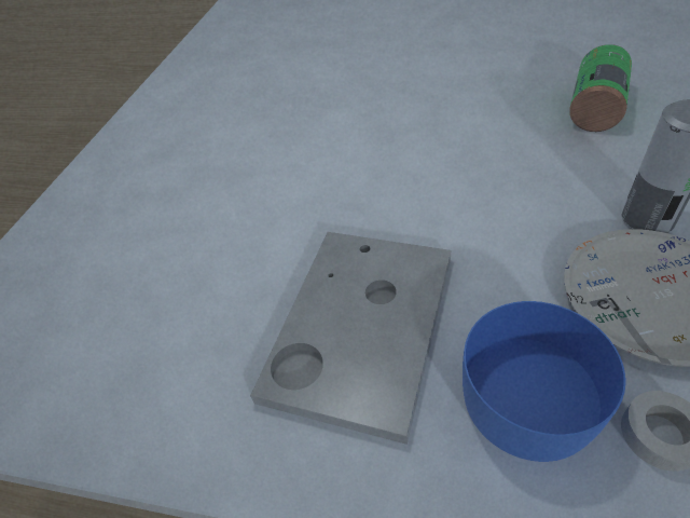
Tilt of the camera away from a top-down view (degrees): 43
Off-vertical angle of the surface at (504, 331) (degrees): 5
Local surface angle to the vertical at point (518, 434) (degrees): 1
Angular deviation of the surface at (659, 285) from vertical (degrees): 90
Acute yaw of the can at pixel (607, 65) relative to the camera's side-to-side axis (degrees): 67
